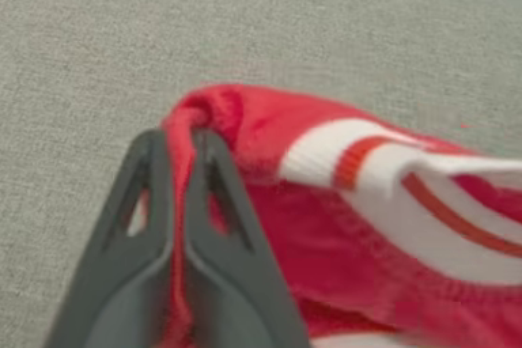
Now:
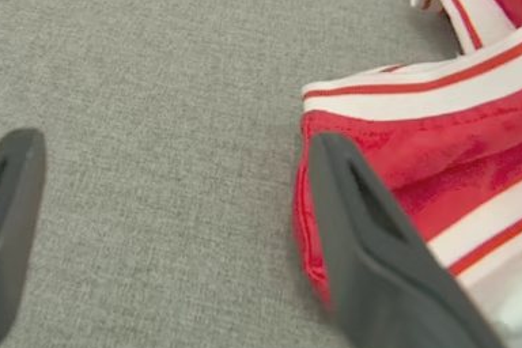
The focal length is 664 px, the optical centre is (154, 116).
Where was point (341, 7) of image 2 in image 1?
hidden
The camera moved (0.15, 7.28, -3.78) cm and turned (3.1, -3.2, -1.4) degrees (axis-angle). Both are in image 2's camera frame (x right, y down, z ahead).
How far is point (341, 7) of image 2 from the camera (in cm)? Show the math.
Same point in image 1: hidden, so can't triangulate
Estimated depth ≈ 30.3 cm
